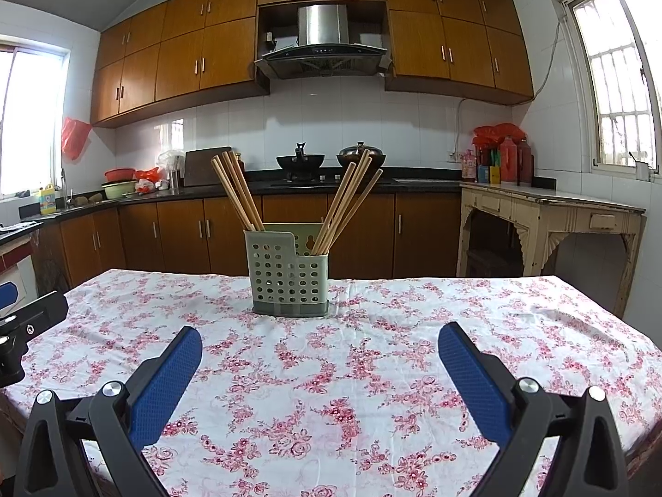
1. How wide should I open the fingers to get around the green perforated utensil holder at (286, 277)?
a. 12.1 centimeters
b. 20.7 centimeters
a. 12.1 centimeters
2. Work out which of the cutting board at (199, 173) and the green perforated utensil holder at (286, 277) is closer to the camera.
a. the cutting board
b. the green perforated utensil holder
b. the green perforated utensil holder
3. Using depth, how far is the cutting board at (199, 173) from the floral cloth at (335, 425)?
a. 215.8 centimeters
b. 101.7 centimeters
a. 215.8 centimeters
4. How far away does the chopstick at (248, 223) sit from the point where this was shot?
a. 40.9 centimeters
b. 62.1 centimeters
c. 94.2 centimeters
a. 40.9 centimeters
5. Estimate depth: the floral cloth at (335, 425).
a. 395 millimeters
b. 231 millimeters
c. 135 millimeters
b. 231 millimeters
